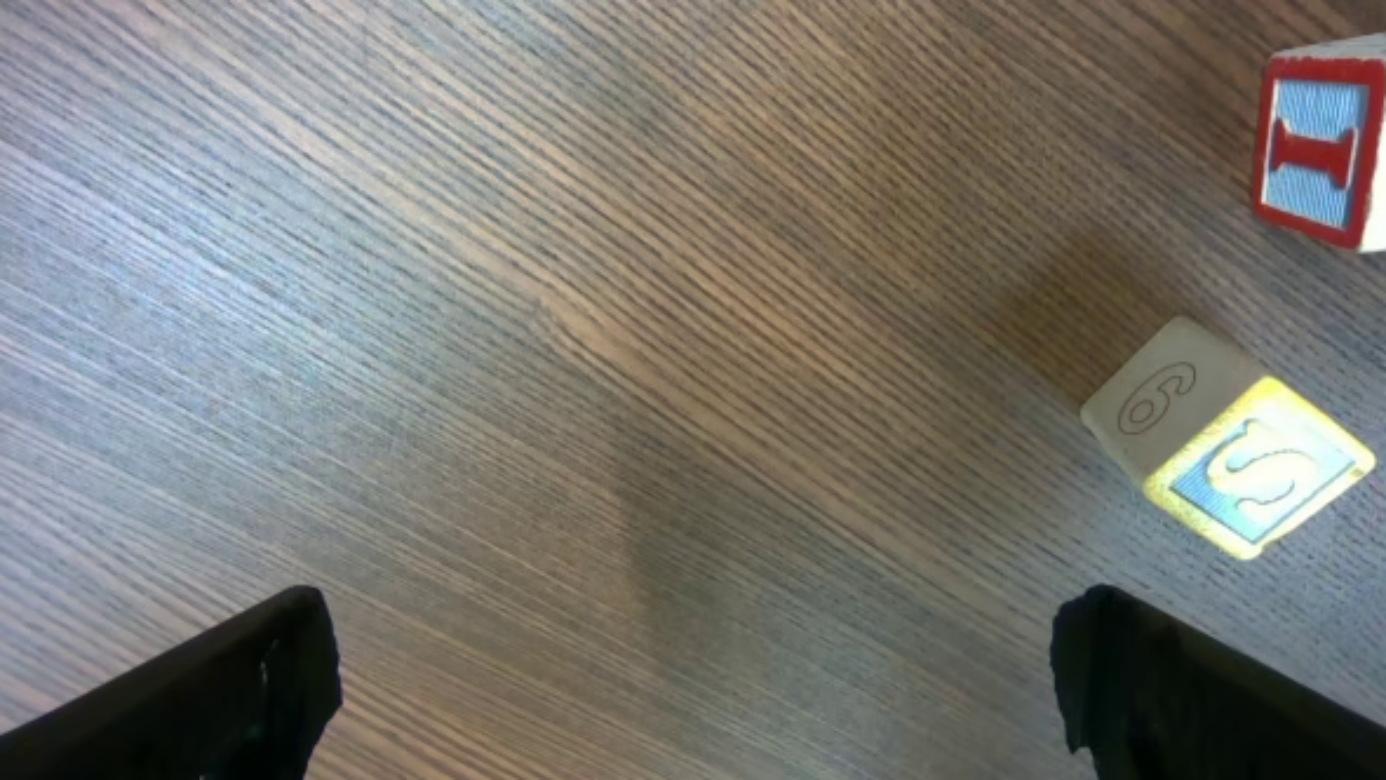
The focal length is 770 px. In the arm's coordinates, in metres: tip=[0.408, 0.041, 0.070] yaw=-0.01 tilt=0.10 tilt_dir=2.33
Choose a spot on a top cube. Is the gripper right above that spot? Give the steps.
Top cube: at (1356, 142)
Going straight down, the gripper lands at: (730, 374)
Gap right in the picture ≈ 0.097 m
Gap up in the picture ≈ 0.055 m
Picture right, in the arm's axes = (cos(yaw), sin(yaw)) = (cos(-0.01), sin(-0.01)) = (1.000, -0.010)
Picture up, in the arm's axes = (-sin(yaw), cos(yaw)) = (0.010, 1.000)
Move = gap right × picture right + gap up × picture up = 0.097 × (1.000, -0.010) + 0.055 × (0.010, 1.000) = (0.098, 0.054) m
Target = tip + move = (0.408, 0.041) + (0.098, 0.054) = (0.506, 0.095) m
Distance to move = √(0.098² + 0.054²) = 0.112 m
Lined up (within 0.02 m)? 0.112 ≥ 0.02, so no
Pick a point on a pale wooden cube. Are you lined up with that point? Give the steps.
Pale wooden cube: at (1236, 454)
Going straight down, the gripper lands at: (730, 374)
Gap right in the picture ≈ 0.092 m
Gap up in the picture ≈ 0.001 m
Picture right, in the arm's axes = (cos(yaw), sin(yaw)) = (cos(-0.01), sin(-0.01)) = (1.000, -0.010)
Picture up, in the arm's axes = (-sin(yaw), cos(yaw)) = (0.010, 1.000)
Move = gap right × picture right + gap up × picture up = 0.092 × (1.000, -0.010) + 0.001 × (0.010, 1.000) = (0.092, 0.000) m
Target = tip + move = (0.408, 0.041) + (0.092, 0.000) = (0.500, 0.041) m
Distance to move = √(0.092² + 0.000²) = 0.092 m
Lined up (within 0.02 m)? 0.092 ≥ 0.02, so no
